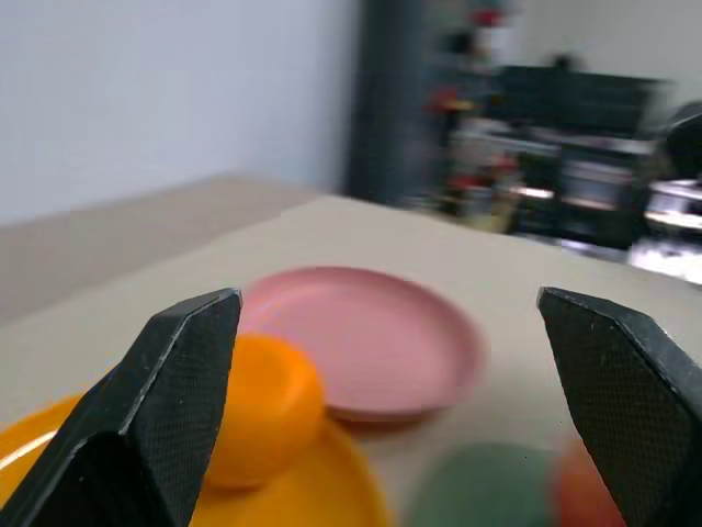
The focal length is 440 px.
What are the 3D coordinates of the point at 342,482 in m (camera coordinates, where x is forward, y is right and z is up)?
(0.210, -0.004, -0.106)

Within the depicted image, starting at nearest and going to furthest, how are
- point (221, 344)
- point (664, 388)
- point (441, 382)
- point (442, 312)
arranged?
point (664, 388), point (221, 344), point (441, 382), point (442, 312)

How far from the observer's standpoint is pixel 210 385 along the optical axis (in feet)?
0.268

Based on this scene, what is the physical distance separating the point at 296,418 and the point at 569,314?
13.7 cm

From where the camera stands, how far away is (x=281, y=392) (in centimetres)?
19.7

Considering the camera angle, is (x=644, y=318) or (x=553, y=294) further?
(x=553, y=294)

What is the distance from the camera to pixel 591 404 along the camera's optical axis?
8.0 centimetres

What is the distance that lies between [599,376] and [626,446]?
0.012 meters

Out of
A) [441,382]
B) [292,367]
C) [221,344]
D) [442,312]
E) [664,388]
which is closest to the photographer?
[664,388]

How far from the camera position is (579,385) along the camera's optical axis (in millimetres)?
85

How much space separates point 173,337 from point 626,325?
0.074 meters

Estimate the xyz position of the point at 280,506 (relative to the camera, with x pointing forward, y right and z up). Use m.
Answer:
(0.199, -0.033, -0.112)

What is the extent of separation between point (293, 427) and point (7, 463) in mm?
131

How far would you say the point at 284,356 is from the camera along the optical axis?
21.8cm

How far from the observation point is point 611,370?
74 mm

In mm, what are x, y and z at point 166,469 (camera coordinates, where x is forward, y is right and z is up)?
(64, -28, -30)

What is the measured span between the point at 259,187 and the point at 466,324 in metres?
0.527

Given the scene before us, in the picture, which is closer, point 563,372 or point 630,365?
point 630,365

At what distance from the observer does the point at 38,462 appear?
2.16 inches

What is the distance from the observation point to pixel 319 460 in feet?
0.722

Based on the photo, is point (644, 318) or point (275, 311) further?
point (275, 311)

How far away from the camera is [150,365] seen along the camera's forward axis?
64 millimetres

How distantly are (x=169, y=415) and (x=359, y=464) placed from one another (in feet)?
0.547
